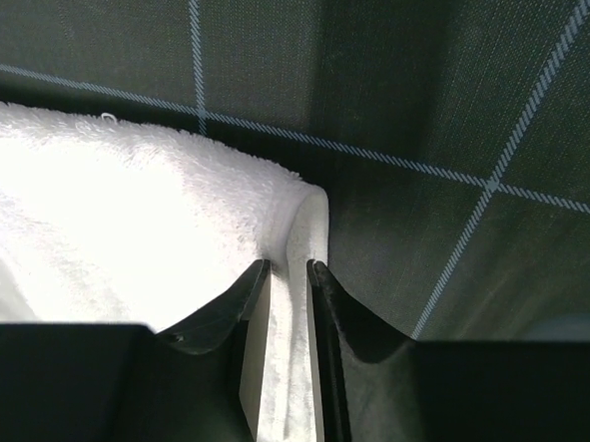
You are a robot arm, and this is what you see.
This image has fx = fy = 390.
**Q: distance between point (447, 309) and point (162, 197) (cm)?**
12.8 cm

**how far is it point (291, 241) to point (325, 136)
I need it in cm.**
4.1 cm

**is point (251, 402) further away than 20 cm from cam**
no

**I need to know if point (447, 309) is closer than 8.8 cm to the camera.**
no

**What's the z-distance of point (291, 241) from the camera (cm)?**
14.7 cm

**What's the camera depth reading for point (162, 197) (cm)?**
15.5 cm

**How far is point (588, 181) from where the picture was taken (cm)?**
11.5 cm

